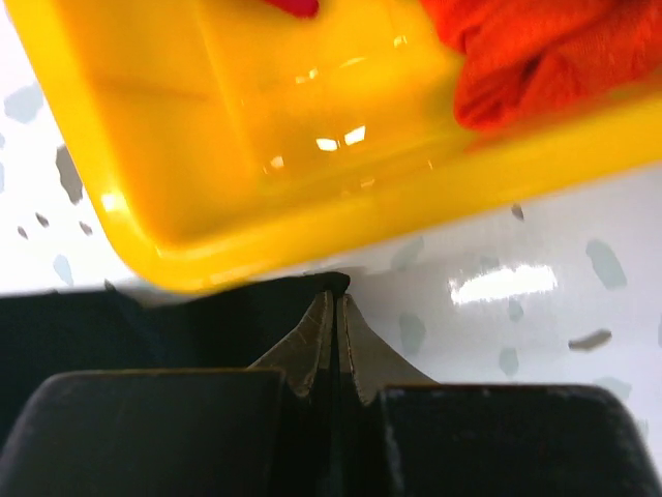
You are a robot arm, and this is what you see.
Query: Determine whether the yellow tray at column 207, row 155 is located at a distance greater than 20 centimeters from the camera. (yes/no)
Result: No.
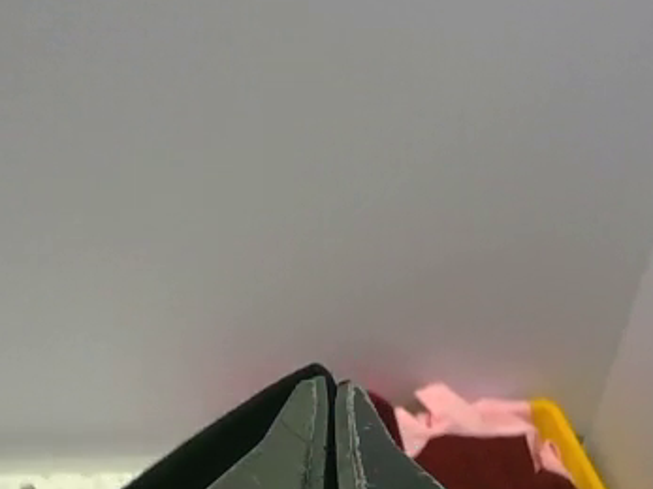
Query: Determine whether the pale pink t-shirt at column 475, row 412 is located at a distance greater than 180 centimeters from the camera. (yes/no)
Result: No.
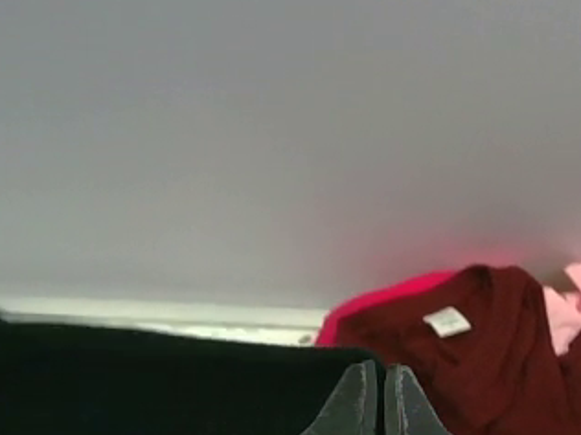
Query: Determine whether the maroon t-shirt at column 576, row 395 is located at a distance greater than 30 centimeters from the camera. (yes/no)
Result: Yes.
